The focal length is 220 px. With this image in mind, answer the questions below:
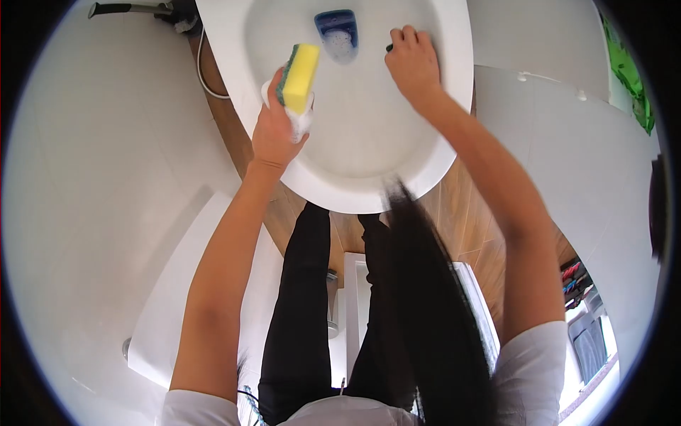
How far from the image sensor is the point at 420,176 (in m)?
0.332

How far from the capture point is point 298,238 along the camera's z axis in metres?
0.569

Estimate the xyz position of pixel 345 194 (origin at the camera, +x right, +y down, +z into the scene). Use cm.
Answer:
(1.8, -2.5, 36.4)

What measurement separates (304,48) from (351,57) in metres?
0.249

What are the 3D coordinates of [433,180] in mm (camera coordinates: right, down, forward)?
(165, -49, 333)

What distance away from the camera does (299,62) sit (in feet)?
0.608

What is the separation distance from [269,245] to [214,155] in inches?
19.11

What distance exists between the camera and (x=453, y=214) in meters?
0.852

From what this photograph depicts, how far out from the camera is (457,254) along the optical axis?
1.001m

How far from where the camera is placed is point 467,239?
0.939m

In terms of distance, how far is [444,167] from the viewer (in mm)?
322

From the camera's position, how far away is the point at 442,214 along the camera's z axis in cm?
85.2

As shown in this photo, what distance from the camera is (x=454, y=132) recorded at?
0.706ft

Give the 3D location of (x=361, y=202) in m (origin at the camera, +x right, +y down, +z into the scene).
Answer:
(0.046, -0.013, 0.372)
